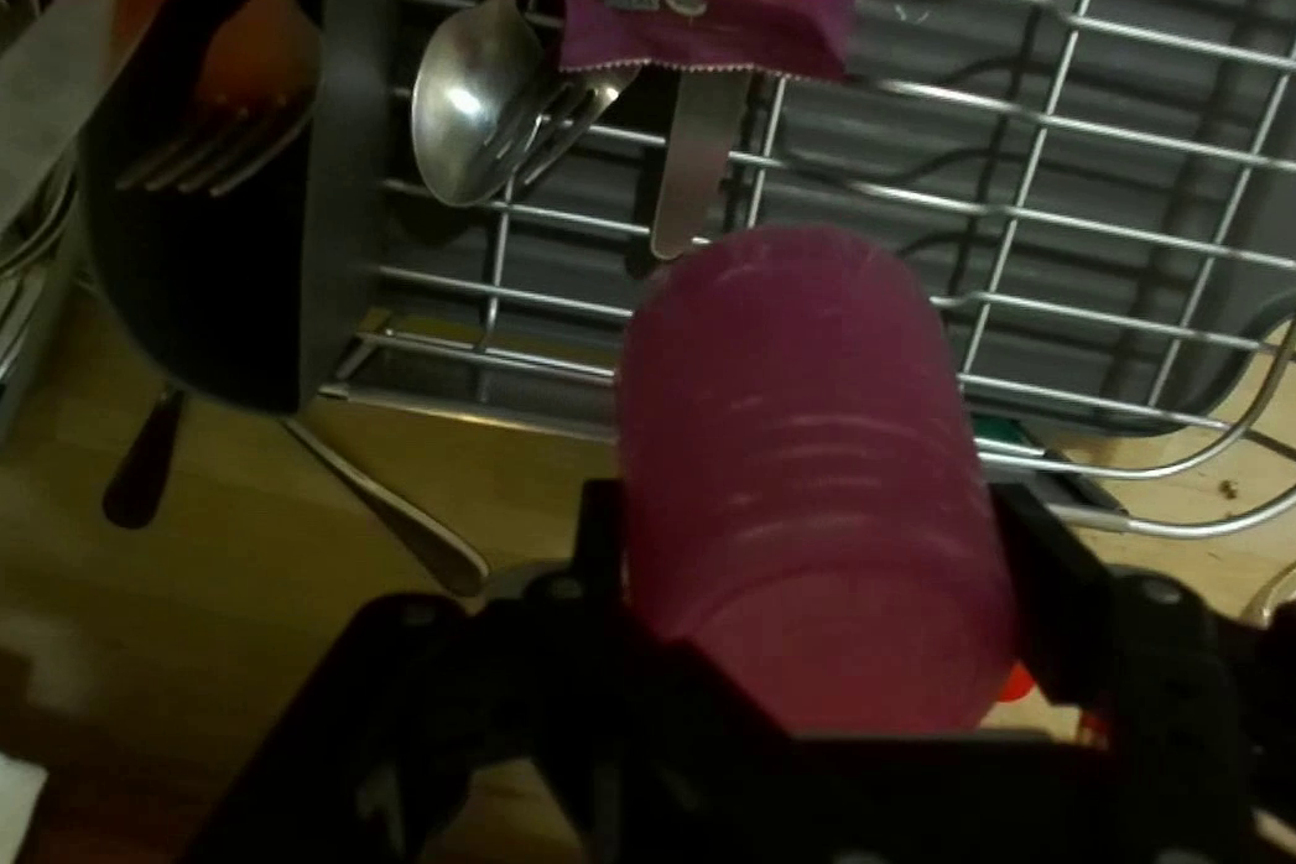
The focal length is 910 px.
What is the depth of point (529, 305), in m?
0.337
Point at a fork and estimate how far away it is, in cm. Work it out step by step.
Pixel: (246, 120)
Edges: (197, 81), (290, 143)
Size in the image = √((290 − 197)² + (143 − 81)²) = 112 px
True size ≈ 2.5 cm
Distance = focal length × true size ÷ size in the image = 910 × 2.5 ÷ 112 = 20.3 cm
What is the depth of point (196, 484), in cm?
40.9
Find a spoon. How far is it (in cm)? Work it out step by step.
Pixel: (483, 48)
Edges: (412, 94), (545, 94)
Size in the image = 545 − 412 = 133 px
True size ≈ 4.2 cm
Distance = focal length × true size ÷ size in the image = 910 × 4.2 ÷ 133 = 28.7 cm
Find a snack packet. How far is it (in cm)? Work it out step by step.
Pixel: (769, 27)
Edges: (565, 30), (849, 30)
Size in the image = 849 − 565 = 284 px
True size ≈ 8.0 cm
Distance = focal length × true size ÷ size in the image = 910 × 8.0 ÷ 284 = 25.6 cm
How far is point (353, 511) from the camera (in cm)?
41.3
